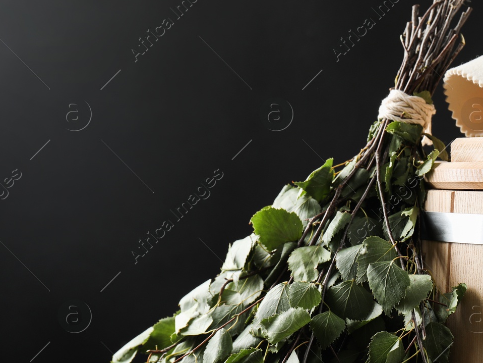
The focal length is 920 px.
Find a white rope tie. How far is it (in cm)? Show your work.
Location: (406, 109)
Edge pixels: (381, 103), (432, 116)
Apparent span = √((432 − 381)² + (116 − 103)²) = 53 px
True span ≈ 5.1 cm
Depth = focal length × true span ÷ apparent span = 920 × 5.1 ÷ 53 = 88.5 cm
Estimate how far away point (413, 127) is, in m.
0.885
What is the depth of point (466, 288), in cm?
80.3
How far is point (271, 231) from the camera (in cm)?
85.0
